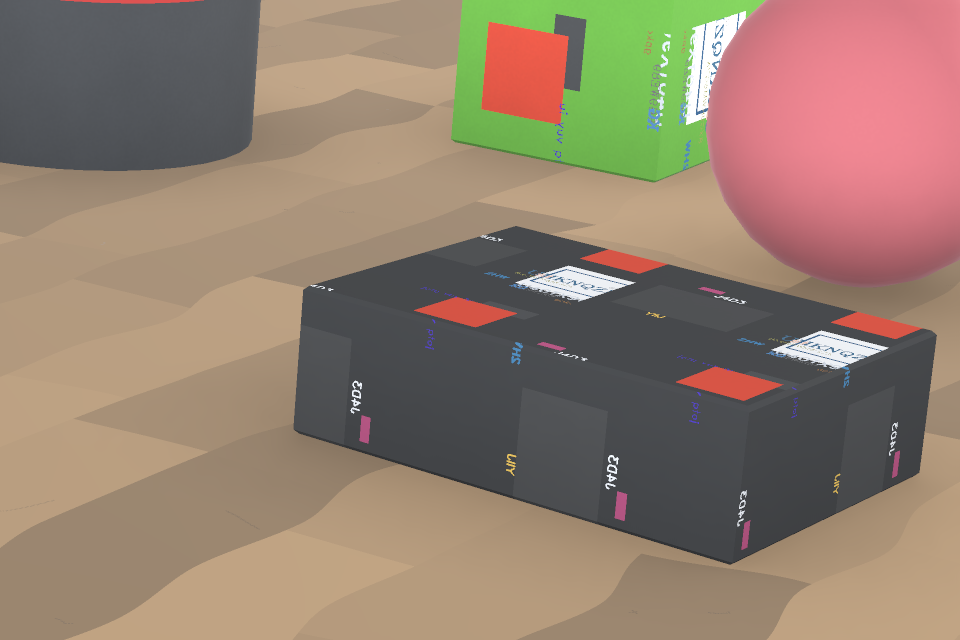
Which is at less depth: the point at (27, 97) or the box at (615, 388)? the box at (615, 388)
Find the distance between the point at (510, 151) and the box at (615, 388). 10.8 in
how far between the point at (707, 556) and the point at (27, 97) 10.8 in
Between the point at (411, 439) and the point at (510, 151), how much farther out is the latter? 9.5 in
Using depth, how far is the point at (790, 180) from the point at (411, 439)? 5.8 in
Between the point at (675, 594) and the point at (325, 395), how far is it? 3.5 in
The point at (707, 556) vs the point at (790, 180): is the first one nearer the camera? yes
